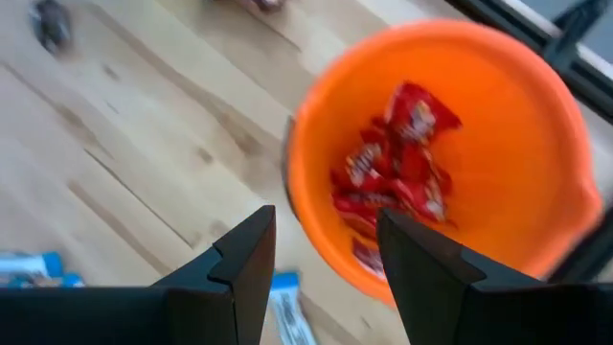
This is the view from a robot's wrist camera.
- With the gripper held fixed, is a leftward move what the red packet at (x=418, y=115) needs to line up with it?
(A) No
(B) Yes
- B
- in the photo, which way should the gripper shift sideways to get in line with the orange bucket at (x=524, y=202)?
(A) left
(B) right
- B
- To bring the red packet over to the orange bucket at (x=524, y=202), does the robot need to move it down or up in the image?
(A) up
(B) down
- B
